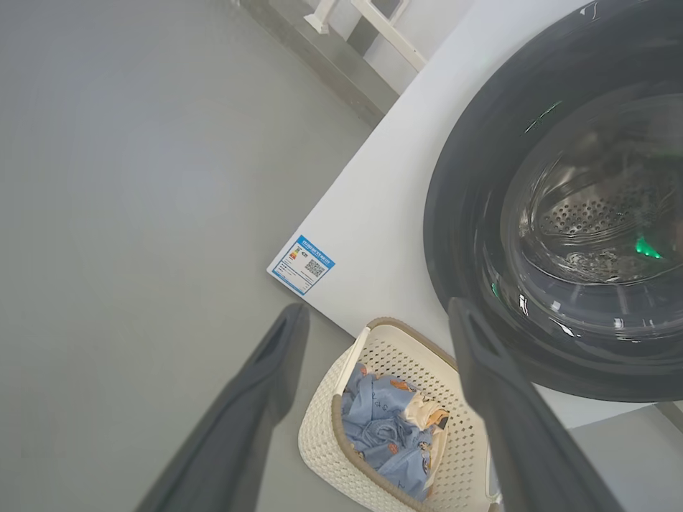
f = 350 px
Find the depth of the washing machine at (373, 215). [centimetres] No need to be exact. Maybe 45 centimetres.
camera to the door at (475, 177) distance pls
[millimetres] Its depth is about 351 millimetres.
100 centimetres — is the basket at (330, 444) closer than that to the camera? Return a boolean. true
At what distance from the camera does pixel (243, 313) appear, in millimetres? Somewhere near 552 millimetres.
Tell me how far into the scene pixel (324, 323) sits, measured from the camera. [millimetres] 604 millimetres or so.
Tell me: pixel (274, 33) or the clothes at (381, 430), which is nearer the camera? That's the clothes at (381, 430).
